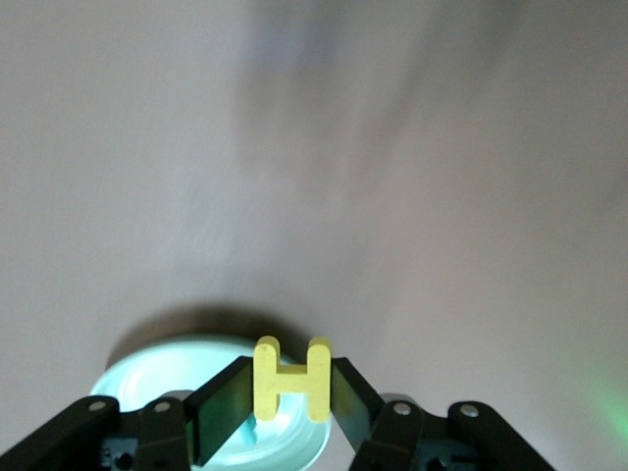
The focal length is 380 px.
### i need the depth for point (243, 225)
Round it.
About 10 in.

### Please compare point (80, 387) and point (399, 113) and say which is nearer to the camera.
Point (399, 113).

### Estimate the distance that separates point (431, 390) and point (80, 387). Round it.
About 12 in.

